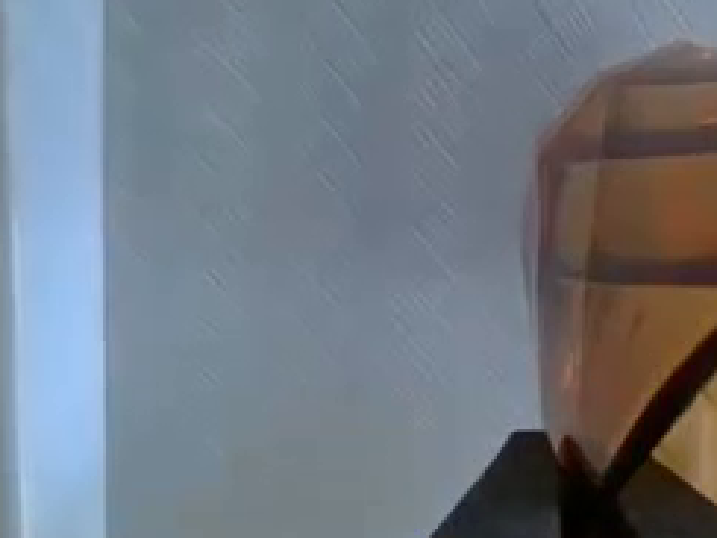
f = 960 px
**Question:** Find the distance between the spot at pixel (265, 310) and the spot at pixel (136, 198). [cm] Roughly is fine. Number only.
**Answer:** 4

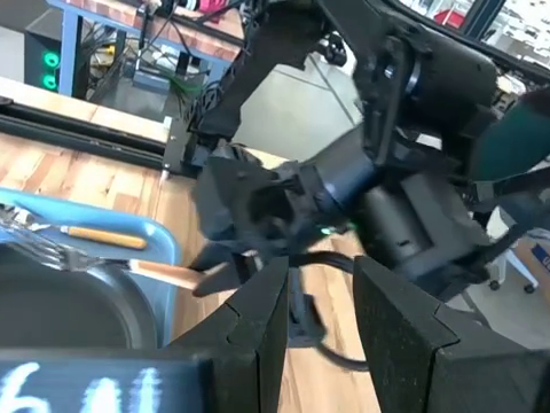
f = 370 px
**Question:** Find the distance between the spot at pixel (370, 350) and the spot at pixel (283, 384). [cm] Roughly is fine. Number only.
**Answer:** 40

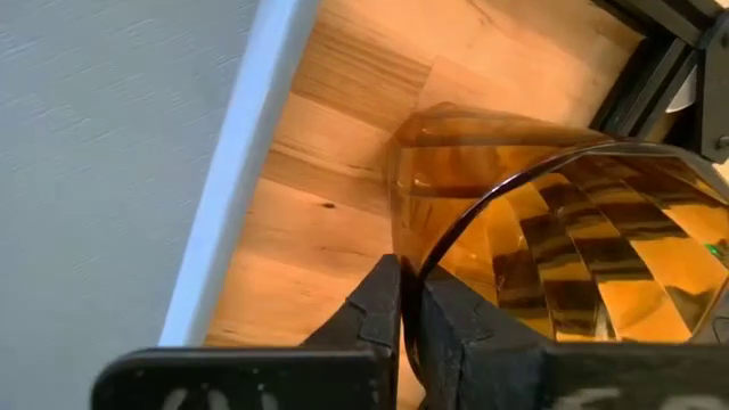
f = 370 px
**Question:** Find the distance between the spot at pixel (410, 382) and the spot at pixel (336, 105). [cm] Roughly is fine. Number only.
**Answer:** 20

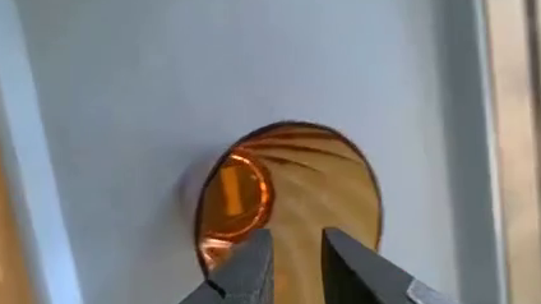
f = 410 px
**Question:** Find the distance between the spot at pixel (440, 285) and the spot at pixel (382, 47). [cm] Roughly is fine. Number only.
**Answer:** 21

